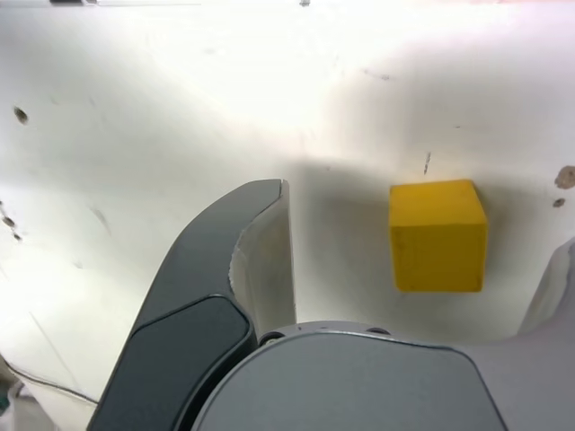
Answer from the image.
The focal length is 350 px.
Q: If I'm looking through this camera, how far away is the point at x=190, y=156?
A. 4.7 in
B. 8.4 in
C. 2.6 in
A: B
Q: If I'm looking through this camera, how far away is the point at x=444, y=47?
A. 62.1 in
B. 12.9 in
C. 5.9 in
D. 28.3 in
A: C
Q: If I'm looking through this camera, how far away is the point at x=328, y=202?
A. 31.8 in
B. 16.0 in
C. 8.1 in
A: C
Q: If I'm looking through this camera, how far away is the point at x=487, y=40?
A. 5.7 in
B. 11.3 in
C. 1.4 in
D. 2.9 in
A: A
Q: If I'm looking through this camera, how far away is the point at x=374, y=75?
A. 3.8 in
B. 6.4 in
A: B
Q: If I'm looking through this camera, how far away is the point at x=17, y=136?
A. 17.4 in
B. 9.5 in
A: B
